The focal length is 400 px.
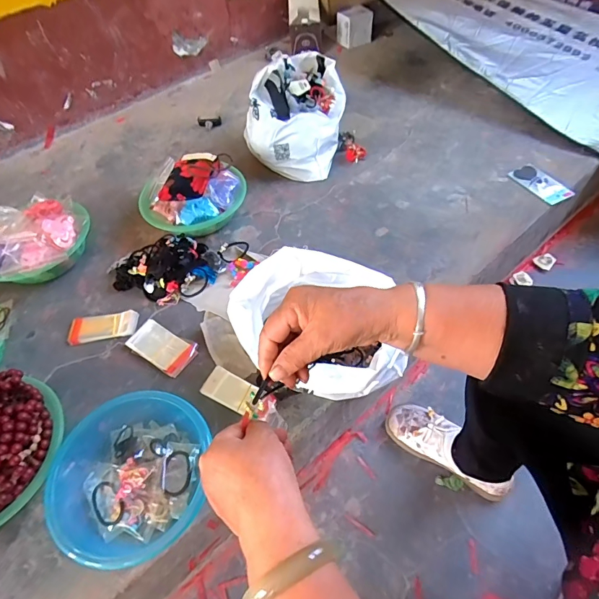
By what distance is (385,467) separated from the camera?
78.7 centimetres

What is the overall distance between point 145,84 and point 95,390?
112.8 cm

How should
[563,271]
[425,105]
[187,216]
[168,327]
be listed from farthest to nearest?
[425,105], [563,271], [187,216], [168,327]

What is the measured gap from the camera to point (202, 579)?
2.280 feet

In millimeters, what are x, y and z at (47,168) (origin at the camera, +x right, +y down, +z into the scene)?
(-725, -377, 1162)

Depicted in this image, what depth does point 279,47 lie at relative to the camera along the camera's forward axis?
1532 mm

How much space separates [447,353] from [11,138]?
1.396 m

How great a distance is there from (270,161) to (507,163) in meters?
0.600

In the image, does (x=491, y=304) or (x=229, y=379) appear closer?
(x=491, y=304)

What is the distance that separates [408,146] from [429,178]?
5.39 inches

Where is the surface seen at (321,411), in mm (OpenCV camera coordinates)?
(37, 187, 671)

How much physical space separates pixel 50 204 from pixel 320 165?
25.10 inches

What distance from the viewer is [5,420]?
568 mm

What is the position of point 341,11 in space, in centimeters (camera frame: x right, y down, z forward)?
(16.0, -108.9, 152.4)

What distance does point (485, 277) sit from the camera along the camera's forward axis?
0.846 meters

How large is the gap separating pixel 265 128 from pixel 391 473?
32.49 inches

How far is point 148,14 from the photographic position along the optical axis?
127.8cm

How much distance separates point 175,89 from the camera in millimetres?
1445

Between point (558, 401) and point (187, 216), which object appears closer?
point (558, 401)

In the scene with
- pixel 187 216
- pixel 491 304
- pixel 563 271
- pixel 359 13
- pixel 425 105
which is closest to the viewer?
pixel 491 304

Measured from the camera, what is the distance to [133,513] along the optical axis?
0.572 m

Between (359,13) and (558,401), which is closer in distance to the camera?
(558,401)

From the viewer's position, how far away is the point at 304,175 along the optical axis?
1040mm
